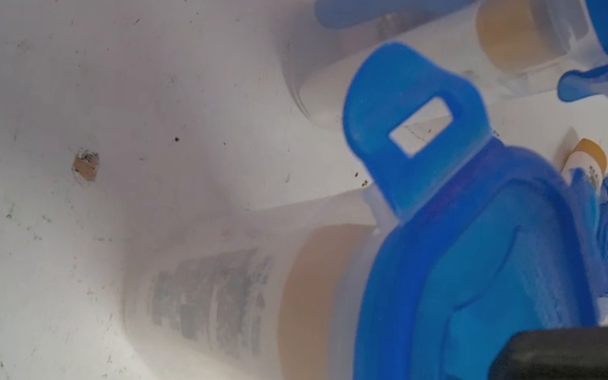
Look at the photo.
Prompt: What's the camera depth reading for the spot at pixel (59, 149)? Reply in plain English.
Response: 18.9 centimetres from the camera.

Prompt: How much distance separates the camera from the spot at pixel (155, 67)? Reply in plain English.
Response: Close to 22.0 centimetres.

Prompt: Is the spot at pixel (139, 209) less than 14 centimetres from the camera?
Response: Nope

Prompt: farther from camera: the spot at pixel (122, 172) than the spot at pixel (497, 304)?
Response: Yep

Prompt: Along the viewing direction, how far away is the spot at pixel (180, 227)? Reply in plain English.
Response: Roughly 21.8 centimetres.

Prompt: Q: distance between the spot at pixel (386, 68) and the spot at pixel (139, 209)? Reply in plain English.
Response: It's about 13.3 centimetres.

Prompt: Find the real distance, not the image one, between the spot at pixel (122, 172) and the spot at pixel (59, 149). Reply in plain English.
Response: Looks like 2.5 centimetres.

